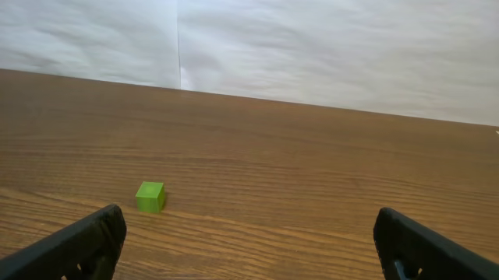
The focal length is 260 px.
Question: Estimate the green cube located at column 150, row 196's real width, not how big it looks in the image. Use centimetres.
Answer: 3.3 centimeters.

